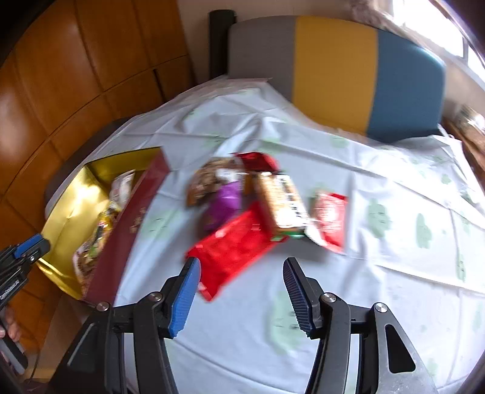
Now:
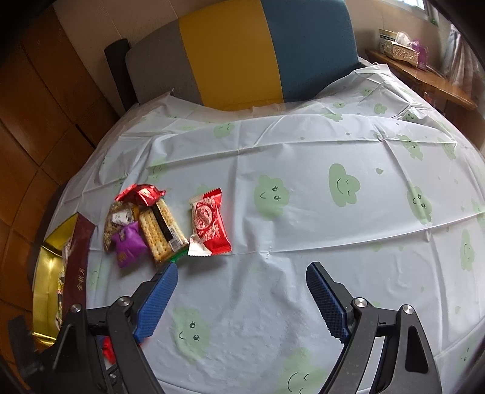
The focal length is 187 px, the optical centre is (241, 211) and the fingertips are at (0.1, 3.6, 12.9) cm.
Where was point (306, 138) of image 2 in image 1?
[403, 182]
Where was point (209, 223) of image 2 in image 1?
[333, 220]
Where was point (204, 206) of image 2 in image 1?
[330, 202]
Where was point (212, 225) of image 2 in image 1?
[336, 222]
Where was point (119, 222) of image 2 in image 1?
[225, 180]
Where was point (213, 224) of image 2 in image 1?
[338, 222]
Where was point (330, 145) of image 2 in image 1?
[418, 196]
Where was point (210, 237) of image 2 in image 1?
[330, 231]
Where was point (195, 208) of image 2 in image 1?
[320, 199]
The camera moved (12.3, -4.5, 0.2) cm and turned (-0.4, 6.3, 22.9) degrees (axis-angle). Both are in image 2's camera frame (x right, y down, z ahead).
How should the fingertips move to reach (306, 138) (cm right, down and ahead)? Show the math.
Same point in image 1: (403, 182)
Lens distortion: too large to triangulate
Depth ≈ 26.8 cm
Right of the camera ≈ 10.3 cm
Down from the camera ≈ -11.7 cm
From the fingertips = (right, down, depth) − fingertips = (10.3, -11.7, 26.8) − (0.1, 3.6, 12.9) = (10.2, -15.3, 13.9) cm
Between the fingers? no
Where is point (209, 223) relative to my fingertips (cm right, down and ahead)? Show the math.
Same point in image 1: (333, 220)
Lens distortion: too large to triangulate
Depth ≈ 21.1 cm
Right of the camera = (x − centre x) × depth / focal length = (209 − 241) × 21.1 / 187 = -3.6 cm
Down from the camera = (y − centre y) × depth / focal length = (223 − 211) × 21.1 / 187 = 1.4 cm
From the fingertips = (right, down, depth) − fingertips = (-3.6, 1.4, 21.1) − (0.1, 3.6, 12.9) = (-3.7, -2.2, 8.2) cm
Between the fingers? no
